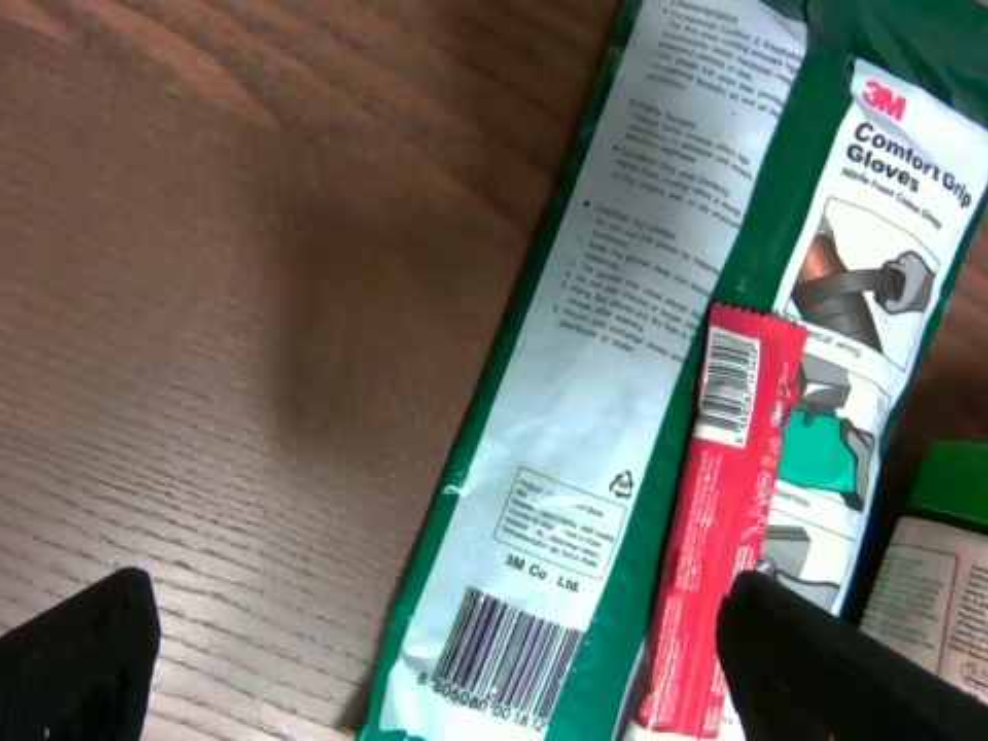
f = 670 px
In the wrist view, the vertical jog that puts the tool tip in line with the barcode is 3.4 in down.
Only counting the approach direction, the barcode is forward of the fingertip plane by 2.5 in.
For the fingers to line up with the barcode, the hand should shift 0.6 in right.
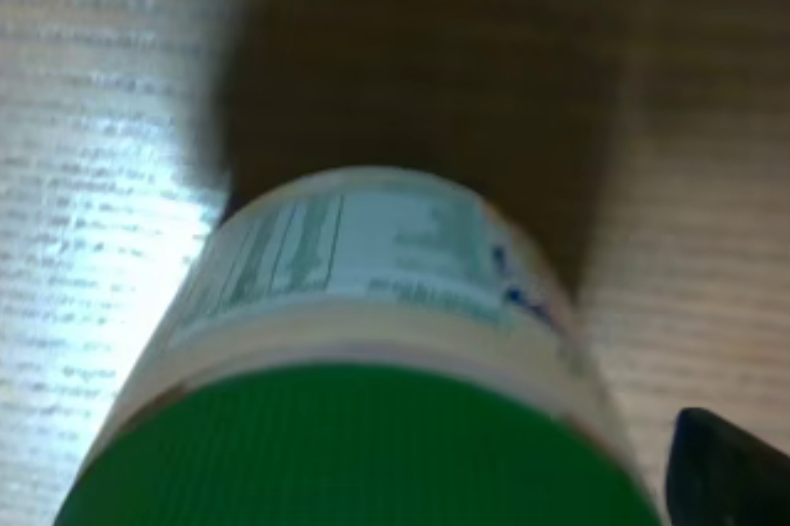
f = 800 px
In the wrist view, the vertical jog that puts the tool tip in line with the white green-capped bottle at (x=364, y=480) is 0.9 in up.
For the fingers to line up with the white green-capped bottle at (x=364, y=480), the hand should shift 0.2 in right.
